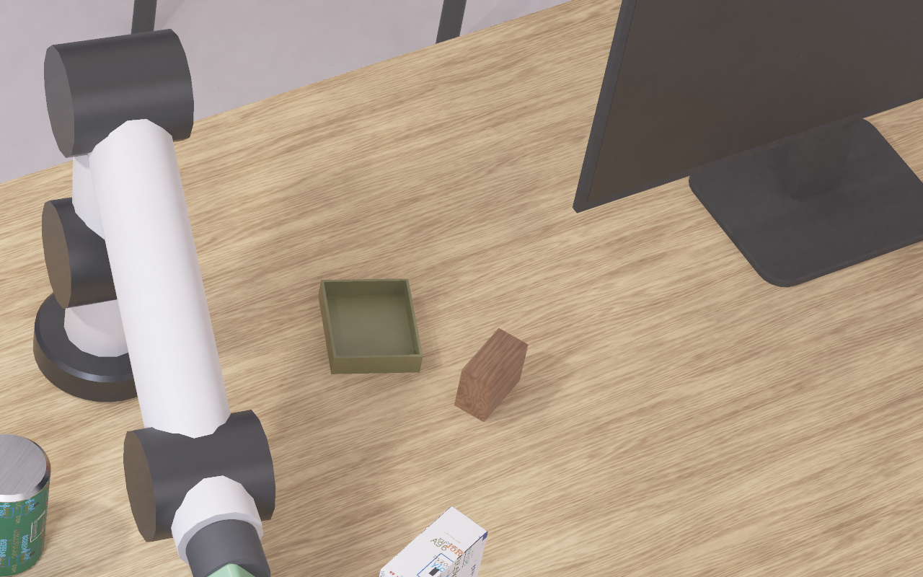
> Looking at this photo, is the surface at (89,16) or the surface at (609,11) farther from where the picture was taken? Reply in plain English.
Of the surface at (89,16) and the surface at (609,11), the camera is farther from the surface at (89,16).
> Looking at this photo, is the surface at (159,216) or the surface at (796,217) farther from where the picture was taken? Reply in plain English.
Of the surface at (159,216) and the surface at (796,217), the camera is farther from the surface at (796,217).
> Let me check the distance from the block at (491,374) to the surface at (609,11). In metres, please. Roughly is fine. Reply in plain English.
The block at (491,374) and the surface at (609,11) sit about 0.6 meters from each other.
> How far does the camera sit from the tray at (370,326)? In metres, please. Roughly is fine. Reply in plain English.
The tray at (370,326) is at a depth of 3.3 meters.
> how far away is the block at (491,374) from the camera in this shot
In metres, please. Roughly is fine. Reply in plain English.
Judging by eye, the block at (491,374) is 3.2 meters from the camera.
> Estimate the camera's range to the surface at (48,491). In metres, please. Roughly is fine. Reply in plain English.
Along the camera's viewing axis, the surface at (48,491) is 3.0 meters out.
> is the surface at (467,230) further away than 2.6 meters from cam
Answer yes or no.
yes
